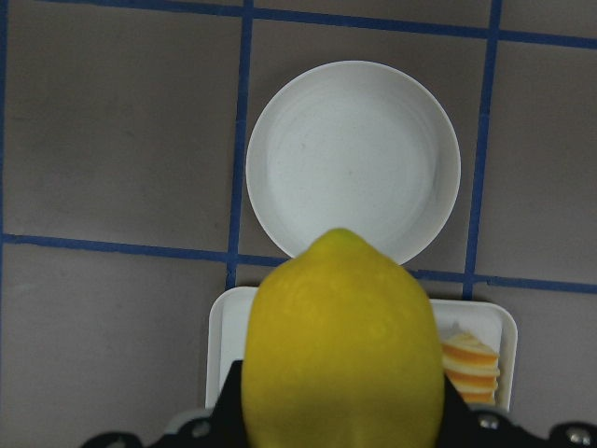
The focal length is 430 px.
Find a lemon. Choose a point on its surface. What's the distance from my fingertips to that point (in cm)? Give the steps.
Where the fingertips would meet: at (332, 380), depth ≈ 16.0 cm
Lemon: at (342, 372), depth ≈ 11.3 cm
Ahead = object depth − fingertip depth = 11.3 − 16.0 = -4.7 cm
Right of the fingertips ≈ -0.1 cm
Down from the fingertips ≈ -1.9 cm
Distance = √(ahead² + right² + down²) = √((-4.7)² + (-0.1)² + (-1.9)²) = 5.1 cm
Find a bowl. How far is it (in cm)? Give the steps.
Pixel: (353, 148)
Opposite edges: (246, 154), (459, 167)
Apparent size = √((459 − 246)² + (167 − 154)²) = 213 px
True size ≈ 19.7 cm
Depth = focal length × true size ÷ apparent size = 430 × 19.7 ÷ 213 = 39.8 cm
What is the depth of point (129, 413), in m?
0.451
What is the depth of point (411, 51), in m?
0.416
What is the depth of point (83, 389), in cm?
45.0
